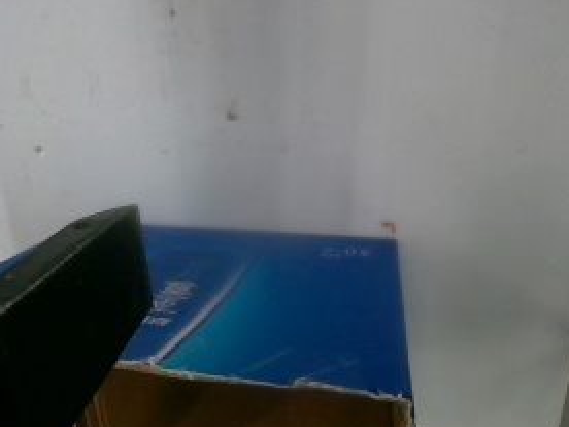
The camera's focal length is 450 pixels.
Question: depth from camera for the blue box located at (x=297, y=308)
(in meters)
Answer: 0.235 m

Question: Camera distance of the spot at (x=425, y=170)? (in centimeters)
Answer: 30.1 cm

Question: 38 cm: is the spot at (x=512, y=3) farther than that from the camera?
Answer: no

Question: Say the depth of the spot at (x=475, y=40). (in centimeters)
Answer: 26.8 cm

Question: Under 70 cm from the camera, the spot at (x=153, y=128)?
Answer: yes

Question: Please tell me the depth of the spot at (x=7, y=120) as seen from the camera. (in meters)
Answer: 0.349 m

